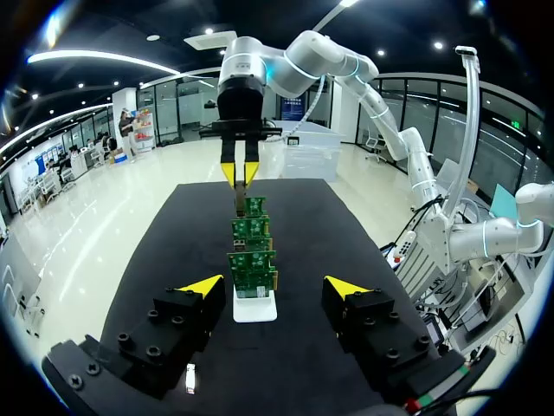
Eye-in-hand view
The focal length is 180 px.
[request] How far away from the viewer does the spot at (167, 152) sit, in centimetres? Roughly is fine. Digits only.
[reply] 419
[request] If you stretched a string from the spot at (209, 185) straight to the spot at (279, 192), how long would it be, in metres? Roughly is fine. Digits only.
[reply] 0.31
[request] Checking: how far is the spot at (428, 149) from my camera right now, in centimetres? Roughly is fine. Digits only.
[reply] 285
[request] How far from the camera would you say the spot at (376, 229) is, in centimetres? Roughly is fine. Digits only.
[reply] 187
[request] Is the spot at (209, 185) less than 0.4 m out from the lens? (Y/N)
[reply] N.
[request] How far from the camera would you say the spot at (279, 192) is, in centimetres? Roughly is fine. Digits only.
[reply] 72
